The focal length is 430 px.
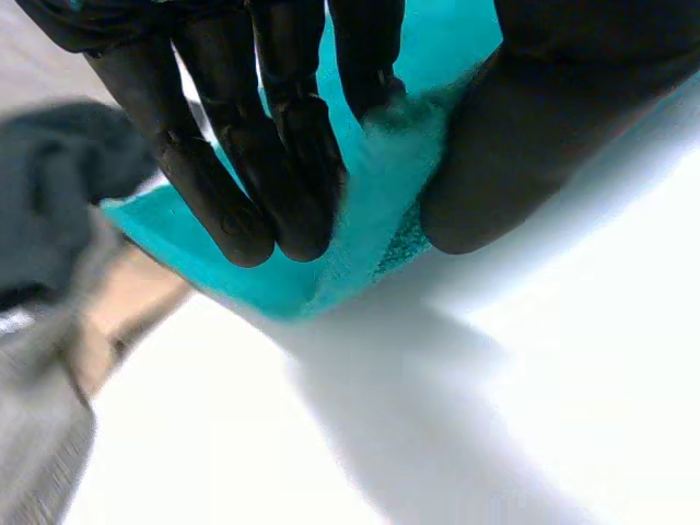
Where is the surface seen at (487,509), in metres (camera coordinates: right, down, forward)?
(0.057, 0.102, 0.178)

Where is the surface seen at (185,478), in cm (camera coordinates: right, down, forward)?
(-8.8, 11.3, 22.6)

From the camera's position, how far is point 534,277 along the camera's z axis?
0.232m

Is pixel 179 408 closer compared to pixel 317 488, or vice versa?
pixel 317 488

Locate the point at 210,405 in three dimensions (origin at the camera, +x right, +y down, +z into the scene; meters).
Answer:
(-0.081, 0.080, 0.247)

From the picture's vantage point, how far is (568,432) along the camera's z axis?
0.187 meters

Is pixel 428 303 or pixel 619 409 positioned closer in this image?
pixel 619 409

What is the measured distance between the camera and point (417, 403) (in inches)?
8.37

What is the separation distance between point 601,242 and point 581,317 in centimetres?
4.9

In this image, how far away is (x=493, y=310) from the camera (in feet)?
0.750

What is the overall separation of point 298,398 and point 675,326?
0.617 ft

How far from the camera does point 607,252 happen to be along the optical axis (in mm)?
229

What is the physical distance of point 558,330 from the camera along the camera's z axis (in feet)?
0.698

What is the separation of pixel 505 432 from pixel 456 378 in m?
0.033

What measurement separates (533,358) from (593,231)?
84 mm

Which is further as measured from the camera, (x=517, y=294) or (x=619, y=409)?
(x=517, y=294)

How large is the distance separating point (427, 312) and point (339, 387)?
0.207 feet

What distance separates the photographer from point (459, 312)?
233mm

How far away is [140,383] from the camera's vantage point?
270 millimetres

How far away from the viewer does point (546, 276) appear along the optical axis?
0.231 metres

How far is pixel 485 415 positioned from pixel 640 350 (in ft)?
0.254
